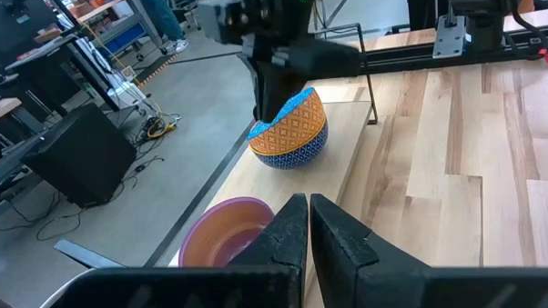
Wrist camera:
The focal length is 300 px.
### depth of the dark blue patterned bowl at pixel (292, 156)
Measure in m. Reply in plain English.
0.40 m, roughly.

### Please verify whether the lens is less than 3 m from point (25, 280). Write 1 for yes and 0 for no.
1

### Say how far the dark blue patterned bowl at pixel (292, 156) is from point (191, 33). Measure in m. Reply in plain English.
About 5.71 m, straight-line.

